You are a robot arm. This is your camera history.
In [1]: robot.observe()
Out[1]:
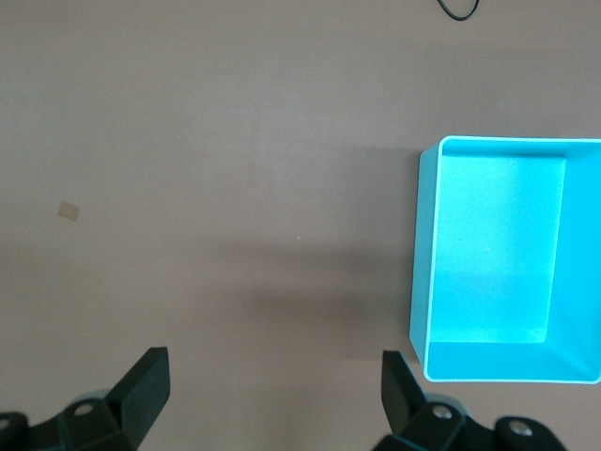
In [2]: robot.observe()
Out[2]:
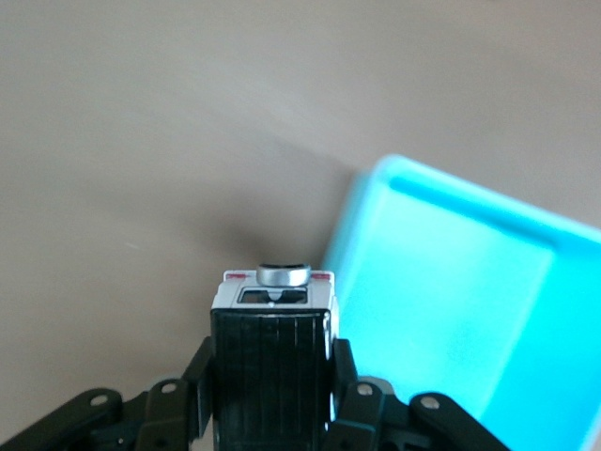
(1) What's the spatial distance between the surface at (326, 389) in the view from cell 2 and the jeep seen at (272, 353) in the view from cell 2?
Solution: It comes to 0.025m.
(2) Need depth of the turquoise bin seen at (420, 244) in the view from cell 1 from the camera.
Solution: 0.524m.
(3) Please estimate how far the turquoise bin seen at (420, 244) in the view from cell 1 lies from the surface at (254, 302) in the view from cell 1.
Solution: I'd say 0.264m.
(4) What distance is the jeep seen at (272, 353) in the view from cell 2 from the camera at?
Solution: Estimated at 0.138m.
